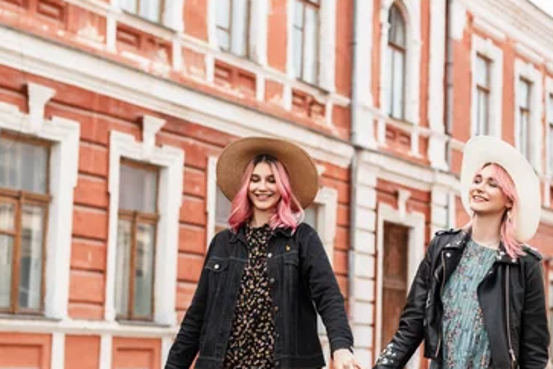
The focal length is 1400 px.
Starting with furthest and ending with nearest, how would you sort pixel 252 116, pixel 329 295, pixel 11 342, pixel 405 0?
pixel 405 0 → pixel 252 116 → pixel 11 342 → pixel 329 295

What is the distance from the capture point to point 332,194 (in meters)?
22.1

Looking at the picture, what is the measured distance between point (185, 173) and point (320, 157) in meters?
3.82

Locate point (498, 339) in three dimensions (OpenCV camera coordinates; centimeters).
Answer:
(83, 58, 524)

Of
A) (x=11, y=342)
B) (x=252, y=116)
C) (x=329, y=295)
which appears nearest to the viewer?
(x=329, y=295)

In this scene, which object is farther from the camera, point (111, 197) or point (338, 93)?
point (338, 93)

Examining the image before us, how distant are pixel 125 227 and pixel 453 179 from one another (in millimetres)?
10216

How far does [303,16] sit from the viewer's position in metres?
22.0

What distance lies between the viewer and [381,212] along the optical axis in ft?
77.6

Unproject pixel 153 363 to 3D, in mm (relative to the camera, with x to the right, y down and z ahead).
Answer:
(-1561, 2265, 17653)

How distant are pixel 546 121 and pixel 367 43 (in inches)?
387

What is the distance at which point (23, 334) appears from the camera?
15449 millimetres

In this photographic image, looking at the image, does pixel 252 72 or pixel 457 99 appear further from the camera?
pixel 457 99

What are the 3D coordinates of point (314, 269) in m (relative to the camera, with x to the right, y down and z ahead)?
(0.15, 0.34, 5.61)

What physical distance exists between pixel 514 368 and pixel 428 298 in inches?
16.9

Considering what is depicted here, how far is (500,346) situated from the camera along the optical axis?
5228 millimetres

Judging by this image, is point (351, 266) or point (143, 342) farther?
point (351, 266)

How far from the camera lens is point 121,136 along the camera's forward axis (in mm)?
17179

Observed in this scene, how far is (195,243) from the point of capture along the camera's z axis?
18.6m

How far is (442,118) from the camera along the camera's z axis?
86.4 ft

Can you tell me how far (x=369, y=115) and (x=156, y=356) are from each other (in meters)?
7.23

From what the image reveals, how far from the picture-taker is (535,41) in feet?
103

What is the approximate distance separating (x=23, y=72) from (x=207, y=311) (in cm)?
1039
